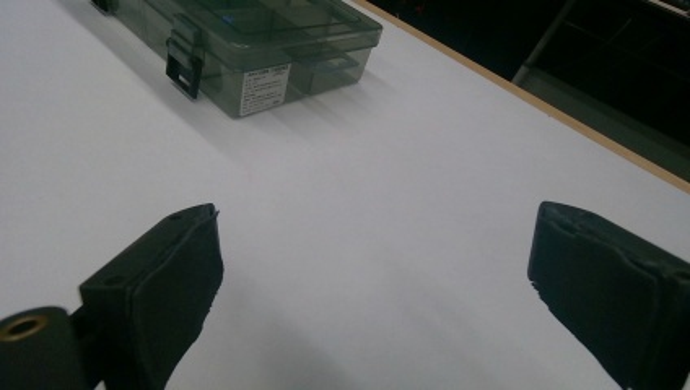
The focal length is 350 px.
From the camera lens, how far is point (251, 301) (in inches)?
5.42

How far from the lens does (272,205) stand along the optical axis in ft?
0.57

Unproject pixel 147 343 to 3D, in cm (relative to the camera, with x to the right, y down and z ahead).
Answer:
(-3.4, 2.5, 6.0)

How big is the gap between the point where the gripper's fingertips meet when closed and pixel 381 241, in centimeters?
6.7

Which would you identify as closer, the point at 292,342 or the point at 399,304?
the point at 292,342

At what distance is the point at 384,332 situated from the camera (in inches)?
5.64

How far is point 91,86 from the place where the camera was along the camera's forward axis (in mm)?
197

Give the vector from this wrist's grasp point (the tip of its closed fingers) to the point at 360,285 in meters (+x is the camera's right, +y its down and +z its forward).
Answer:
(-0.002, 0.031, 0.043)

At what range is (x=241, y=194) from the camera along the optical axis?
174 mm

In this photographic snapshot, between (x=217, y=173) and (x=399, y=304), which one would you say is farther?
(x=217, y=173)

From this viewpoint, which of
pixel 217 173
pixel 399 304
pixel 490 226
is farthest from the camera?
pixel 490 226

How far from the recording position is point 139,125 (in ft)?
0.61

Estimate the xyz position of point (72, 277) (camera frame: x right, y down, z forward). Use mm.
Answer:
(-98, 29, 126)

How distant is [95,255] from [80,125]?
3.16 inches

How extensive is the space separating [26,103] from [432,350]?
22.5cm

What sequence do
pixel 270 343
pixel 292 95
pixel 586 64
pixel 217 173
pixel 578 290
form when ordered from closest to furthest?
pixel 578 290, pixel 270 343, pixel 217 173, pixel 292 95, pixel 586 64

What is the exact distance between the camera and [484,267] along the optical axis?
183 mm

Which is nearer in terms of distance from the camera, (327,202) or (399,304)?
(399,304)

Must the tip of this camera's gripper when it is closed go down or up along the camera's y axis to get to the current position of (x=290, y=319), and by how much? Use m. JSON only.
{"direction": "down", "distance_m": 0.040}

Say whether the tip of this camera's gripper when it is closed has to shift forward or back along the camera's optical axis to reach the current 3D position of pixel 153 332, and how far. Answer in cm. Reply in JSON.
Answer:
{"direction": "back", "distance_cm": 5.1}

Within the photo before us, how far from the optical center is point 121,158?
0.17 meters

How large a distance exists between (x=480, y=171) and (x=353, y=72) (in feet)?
0.40

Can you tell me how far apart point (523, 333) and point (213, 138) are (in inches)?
7.26

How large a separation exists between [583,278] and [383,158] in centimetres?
15.9

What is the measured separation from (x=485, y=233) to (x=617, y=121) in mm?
1604

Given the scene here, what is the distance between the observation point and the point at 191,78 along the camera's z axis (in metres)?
0.20

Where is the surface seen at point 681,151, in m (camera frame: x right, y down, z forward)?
(1.252, -0.165, 1.302)
